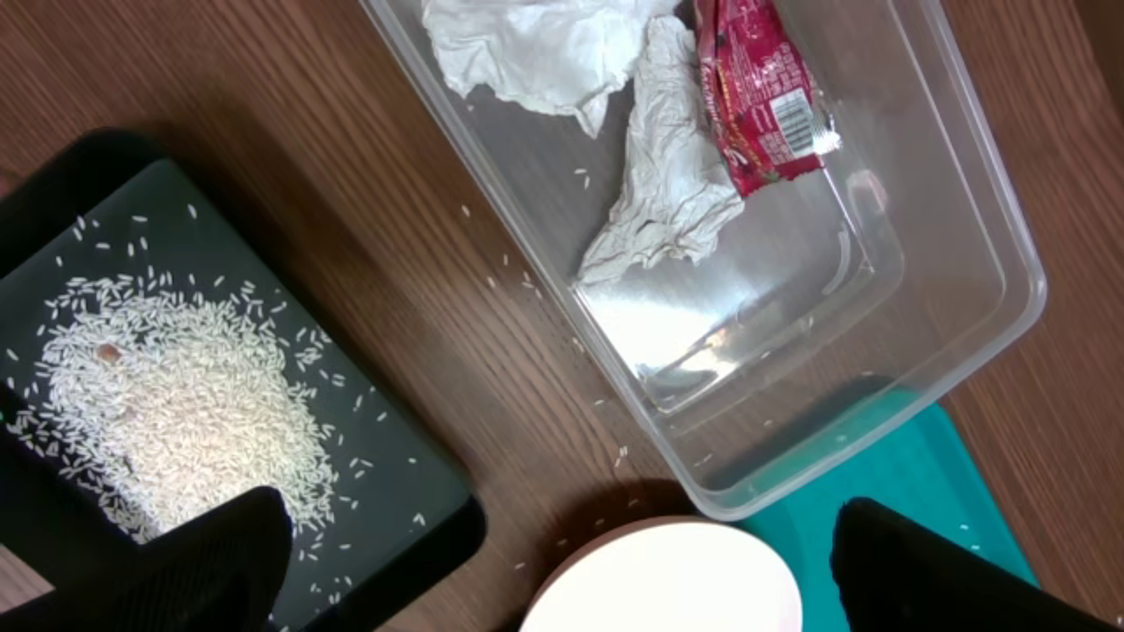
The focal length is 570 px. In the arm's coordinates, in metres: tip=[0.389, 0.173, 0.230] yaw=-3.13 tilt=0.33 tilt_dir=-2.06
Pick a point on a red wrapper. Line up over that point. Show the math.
Red wrapper: at (759, 86)
Where the gripper would land: (496, 307)
Offset right in the picture ≈ 0.129 m
Offset up in the picture ≈ 0.116 m
Picture right, in the arm's axes = (cos(yaw), sin(yaw)) = (cos(-3.13), sin(-3.13)) = (-1.000, -0.012)
Picture up, in the arm's axes = (-sin(yaw), cos(yaw)) = (0.012, -1.000)
Move = offset right * picture right + offset up * picture up = 0.129 * (-1.000, -0.012) + 0.116 * (0.012, -1.000) = (-0.128, -0.118) m
Goal = tip + move = (0.389, 0.173) + (-0.128, -0.118) = (0.261, 0.055) m
Distance to move = sqrt((-0.128)^2 + (-0.118)^2) = 0.174 m
Lined up already (within 0.02 m)? 0.174 >= 0.02, so no
